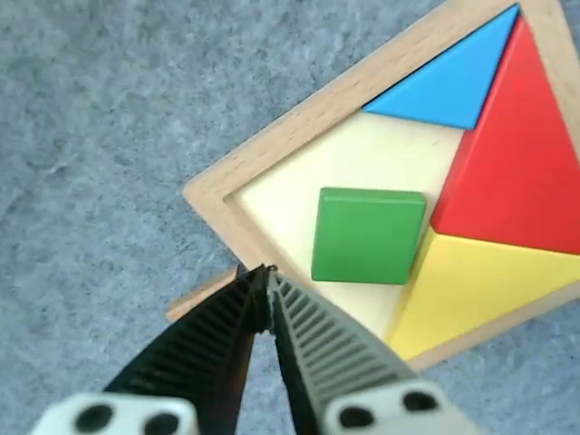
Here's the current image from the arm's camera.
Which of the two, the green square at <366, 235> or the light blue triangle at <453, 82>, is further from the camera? the green square
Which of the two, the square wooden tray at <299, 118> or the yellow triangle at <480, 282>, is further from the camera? the yellow triangle
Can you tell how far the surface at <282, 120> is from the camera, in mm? approx. 127 millimetres
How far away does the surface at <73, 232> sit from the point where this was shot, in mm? approx. 152 millimetres
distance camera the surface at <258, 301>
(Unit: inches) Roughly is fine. approx. 5 inches
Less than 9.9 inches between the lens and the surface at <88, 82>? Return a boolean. true
